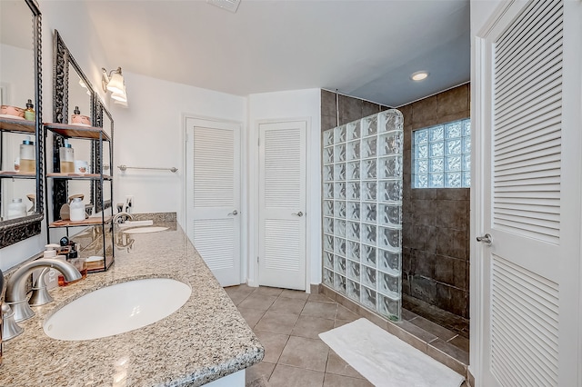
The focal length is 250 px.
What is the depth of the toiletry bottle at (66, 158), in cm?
102.3
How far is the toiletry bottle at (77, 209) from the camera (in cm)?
98.3
